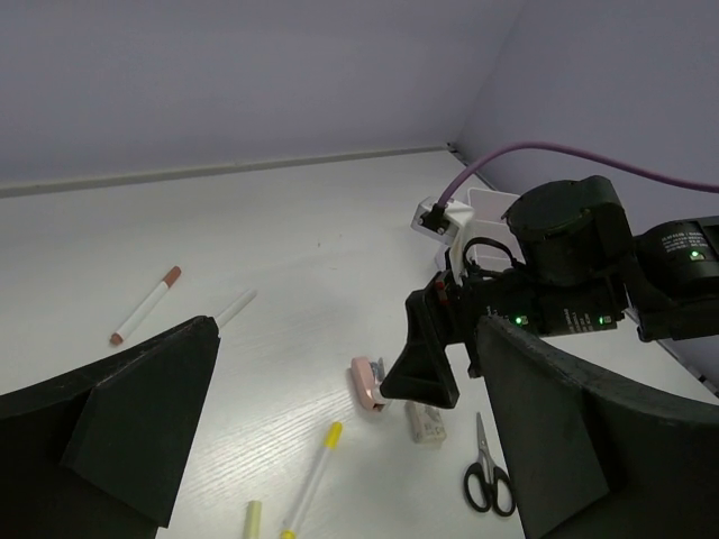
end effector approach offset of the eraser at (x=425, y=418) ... 10 cm
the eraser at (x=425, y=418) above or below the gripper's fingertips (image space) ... below
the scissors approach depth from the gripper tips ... 5 cm
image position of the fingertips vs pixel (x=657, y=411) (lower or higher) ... higher
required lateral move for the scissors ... right
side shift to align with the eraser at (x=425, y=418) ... right 8 cm
